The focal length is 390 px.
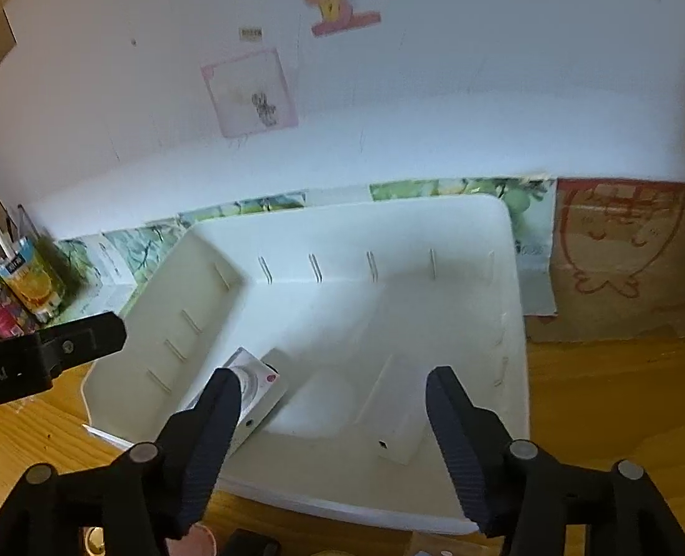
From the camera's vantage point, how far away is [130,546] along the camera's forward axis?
4.6 centimetres

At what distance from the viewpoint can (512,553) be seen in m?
0.045

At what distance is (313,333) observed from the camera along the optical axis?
1.155 feet

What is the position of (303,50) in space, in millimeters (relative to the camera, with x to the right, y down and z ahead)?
(-28, -166, 247)

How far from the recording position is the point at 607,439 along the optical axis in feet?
0.670

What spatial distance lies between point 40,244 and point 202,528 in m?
0.562

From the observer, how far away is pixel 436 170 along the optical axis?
0.956 feet

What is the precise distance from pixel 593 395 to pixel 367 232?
0.236 meters

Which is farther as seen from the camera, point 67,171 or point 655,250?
point 67,171

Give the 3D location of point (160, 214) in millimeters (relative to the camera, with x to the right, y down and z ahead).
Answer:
(-205, -71, 398)

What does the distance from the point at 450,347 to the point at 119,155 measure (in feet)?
1.251

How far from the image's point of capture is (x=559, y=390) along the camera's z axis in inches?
9.66

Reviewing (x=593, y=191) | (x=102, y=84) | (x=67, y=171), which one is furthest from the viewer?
(x=67, y=171)

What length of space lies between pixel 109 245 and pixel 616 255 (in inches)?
23.58

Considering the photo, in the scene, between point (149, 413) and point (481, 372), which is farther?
point (149, 413)

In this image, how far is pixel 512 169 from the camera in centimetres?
27.2

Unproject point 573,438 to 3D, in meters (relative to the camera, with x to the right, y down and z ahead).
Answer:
(0.160, 0.111, 0.215)

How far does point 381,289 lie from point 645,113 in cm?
28.6

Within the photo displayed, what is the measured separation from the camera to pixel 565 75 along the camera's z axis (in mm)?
210

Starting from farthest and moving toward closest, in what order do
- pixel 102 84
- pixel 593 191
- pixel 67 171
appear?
pixel 67 171 > pixel 102 84 > pixel 593 191

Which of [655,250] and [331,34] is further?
[655,250]

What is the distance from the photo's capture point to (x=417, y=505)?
215 mm

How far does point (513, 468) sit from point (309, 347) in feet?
0.928
